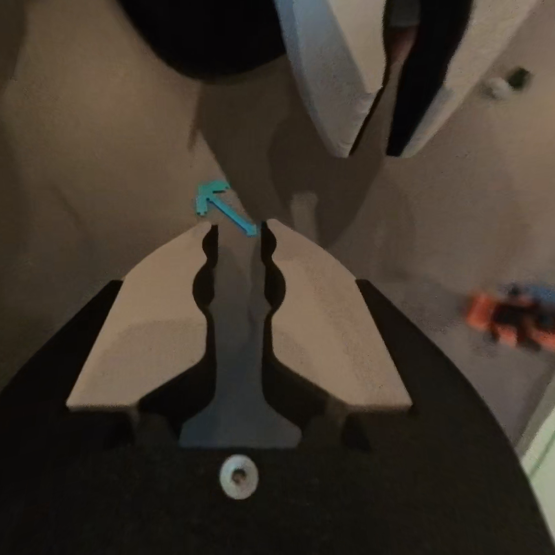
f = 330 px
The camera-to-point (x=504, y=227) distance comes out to 18.0 cm.
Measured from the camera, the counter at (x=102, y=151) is 14.6 cm away.
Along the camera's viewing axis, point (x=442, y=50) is 7.8 cm out.
